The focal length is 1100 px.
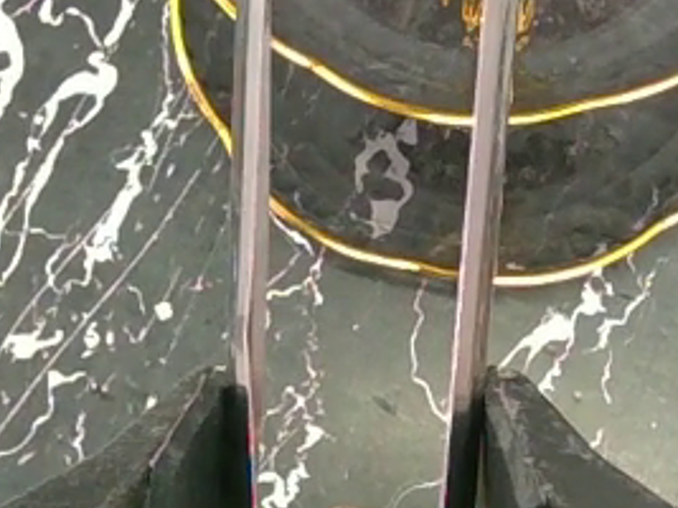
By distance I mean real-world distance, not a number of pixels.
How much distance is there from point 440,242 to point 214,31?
5.02 inches

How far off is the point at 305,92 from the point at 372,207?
0.173 ft

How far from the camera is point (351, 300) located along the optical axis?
0.427 meters

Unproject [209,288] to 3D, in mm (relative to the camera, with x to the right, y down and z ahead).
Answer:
(-50, 13, 434)

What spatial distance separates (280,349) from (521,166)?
0.117 metres

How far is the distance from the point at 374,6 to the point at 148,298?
17.3 centimetres

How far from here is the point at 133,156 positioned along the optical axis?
0.450 m

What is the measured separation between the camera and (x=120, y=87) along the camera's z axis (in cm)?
45.7

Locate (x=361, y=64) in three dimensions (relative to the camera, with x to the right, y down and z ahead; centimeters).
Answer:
(0.7, -5.2, 30.3)

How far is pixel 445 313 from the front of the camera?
1.378ft

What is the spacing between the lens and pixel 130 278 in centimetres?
43.9

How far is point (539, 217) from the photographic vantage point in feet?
1.375

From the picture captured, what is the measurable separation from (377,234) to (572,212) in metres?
0.076

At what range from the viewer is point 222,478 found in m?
0.136

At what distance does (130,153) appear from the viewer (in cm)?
45.1

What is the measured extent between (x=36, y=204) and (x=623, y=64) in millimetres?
255

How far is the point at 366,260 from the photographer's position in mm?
426

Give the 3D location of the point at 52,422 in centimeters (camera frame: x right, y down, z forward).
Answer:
(-10.9, 6.5, 42.9)
